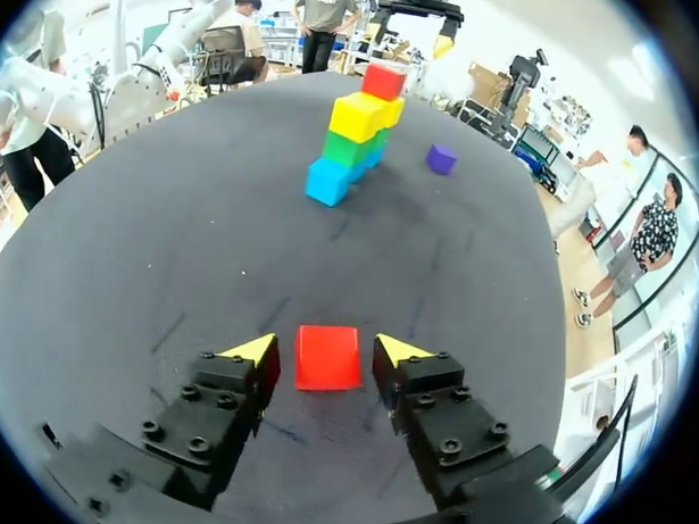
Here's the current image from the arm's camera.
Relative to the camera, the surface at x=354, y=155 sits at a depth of 7.3 inches.
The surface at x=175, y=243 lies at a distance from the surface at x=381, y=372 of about 6.7 inches.
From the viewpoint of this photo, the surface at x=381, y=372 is 3.8 inches away.
